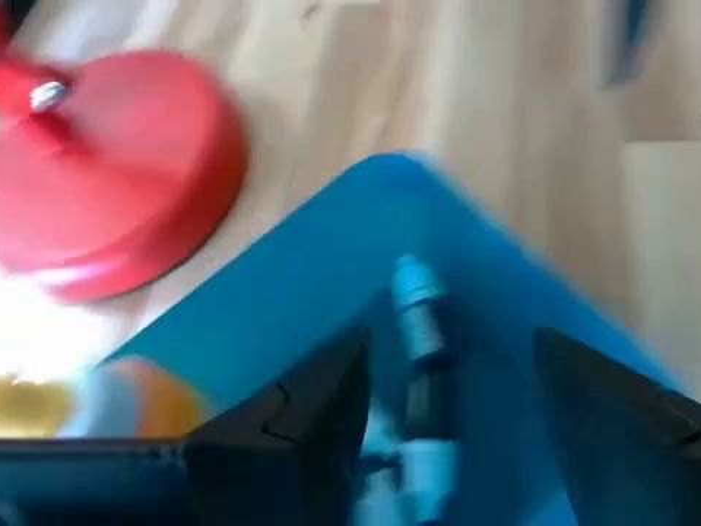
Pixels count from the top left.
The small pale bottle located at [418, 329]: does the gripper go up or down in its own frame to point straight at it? Down
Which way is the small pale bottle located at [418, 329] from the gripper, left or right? Left
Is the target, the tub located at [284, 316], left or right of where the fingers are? Left
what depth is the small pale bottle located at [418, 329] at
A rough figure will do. 185 mm
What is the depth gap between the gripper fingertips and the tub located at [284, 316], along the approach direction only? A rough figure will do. 68 mm
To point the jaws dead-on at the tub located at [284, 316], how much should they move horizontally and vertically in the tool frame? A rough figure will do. 62 mm left / 25 mm down
